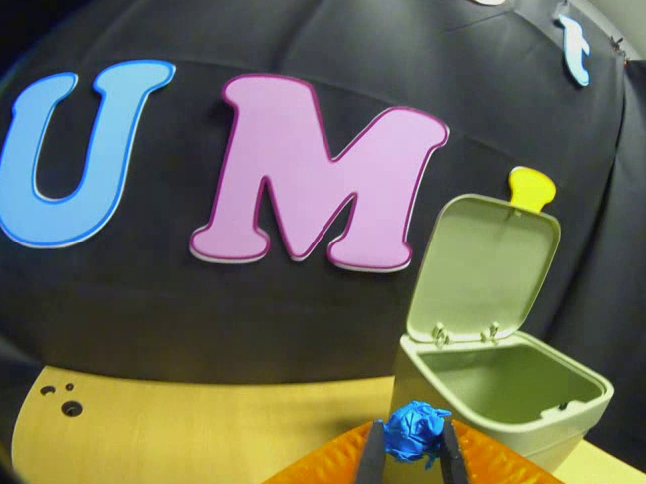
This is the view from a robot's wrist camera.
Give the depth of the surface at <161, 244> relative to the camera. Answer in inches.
Depth: 16.8 inches.
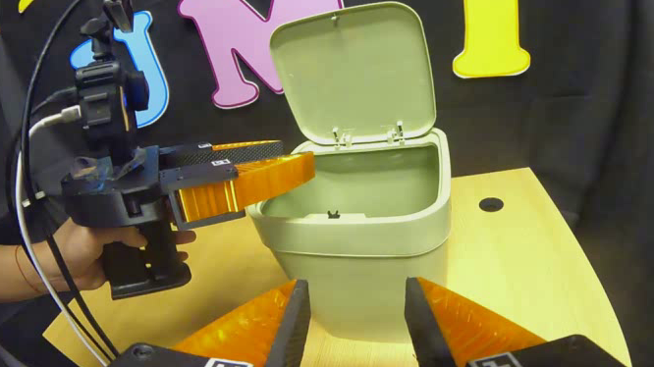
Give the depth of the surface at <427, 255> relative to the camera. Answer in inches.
Depth: 10.2 inches.
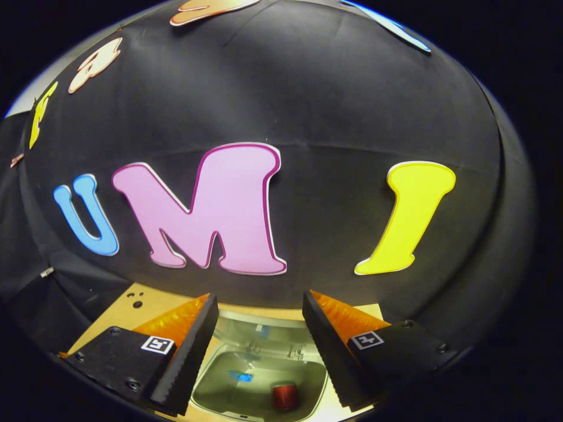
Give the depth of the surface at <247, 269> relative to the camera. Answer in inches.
Depth: 15.5 inches.
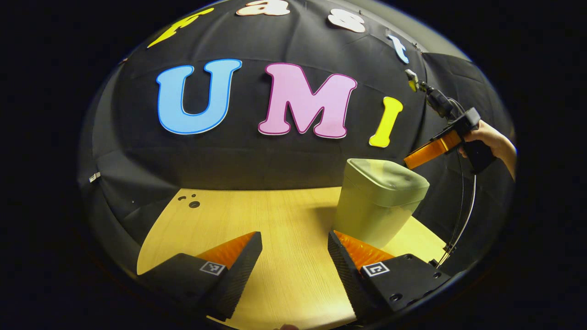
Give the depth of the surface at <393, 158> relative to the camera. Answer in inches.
Depth: 27.3 inches.
